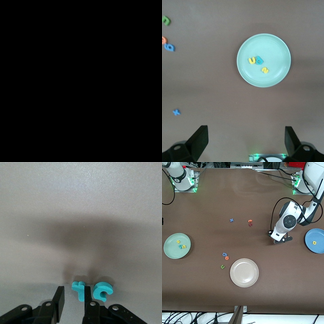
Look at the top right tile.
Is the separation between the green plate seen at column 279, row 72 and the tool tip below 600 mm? yes
